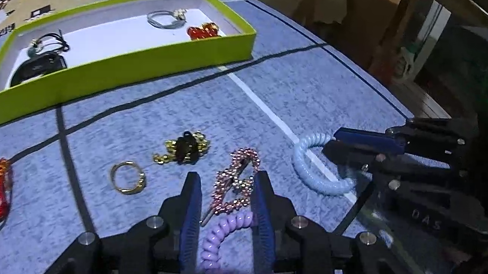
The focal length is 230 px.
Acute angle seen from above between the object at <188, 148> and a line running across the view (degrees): 24°
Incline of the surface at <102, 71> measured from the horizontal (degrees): 89°
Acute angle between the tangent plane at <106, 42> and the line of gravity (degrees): 89°
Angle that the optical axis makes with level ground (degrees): 51°
